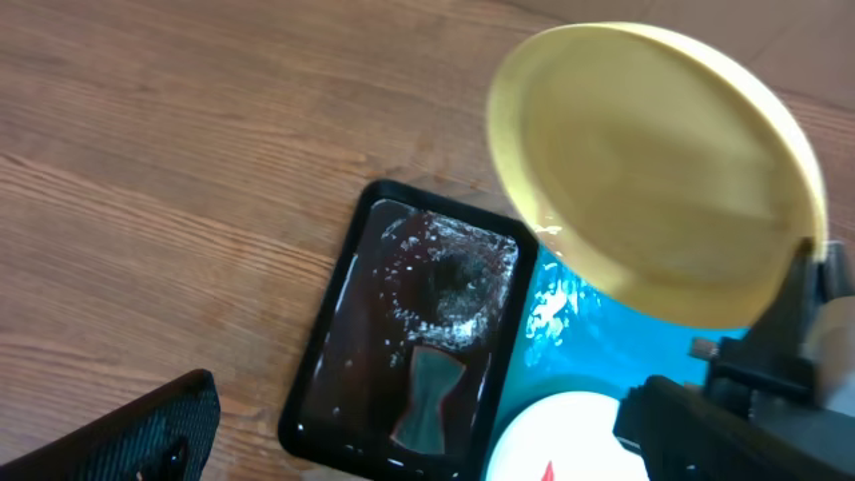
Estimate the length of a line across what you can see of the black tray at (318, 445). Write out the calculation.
True size ≈ 19.5 cm
Edge pixels: (319, 310), (505, 369)
Size in pixels = sqrt((505 - 319)^2 + (369 - 310)^2) = 195 px
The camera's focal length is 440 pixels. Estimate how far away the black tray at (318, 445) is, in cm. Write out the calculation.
Distance = focal length * true size / size in pixels = 440 * 19.5 / 195 = 44.0 cm
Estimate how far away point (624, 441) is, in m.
0.15
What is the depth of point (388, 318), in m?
0.44
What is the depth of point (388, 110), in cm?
49.8
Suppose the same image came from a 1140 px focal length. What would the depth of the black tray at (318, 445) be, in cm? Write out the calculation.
Distance = focal length * true size / size in pixels = 1140 * 19.5 / 195 = 114.0 cm
